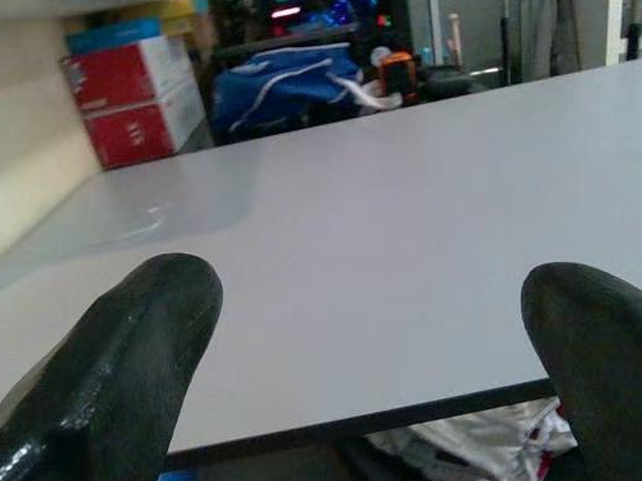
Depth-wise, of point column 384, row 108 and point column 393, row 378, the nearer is point column 393, row 378.
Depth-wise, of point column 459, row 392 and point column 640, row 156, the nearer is point column 459, row 392.
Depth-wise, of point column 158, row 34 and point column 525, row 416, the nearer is point column 525, row 416.
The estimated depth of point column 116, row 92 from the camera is 86.5 centimetres.
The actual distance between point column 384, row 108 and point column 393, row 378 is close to 71.5 centimetres.
